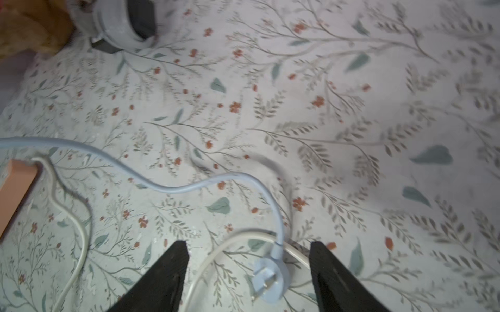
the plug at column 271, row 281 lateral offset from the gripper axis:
2.3 centimetres to the right
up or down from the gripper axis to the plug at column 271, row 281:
down
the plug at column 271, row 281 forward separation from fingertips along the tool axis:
4.1 centimetres
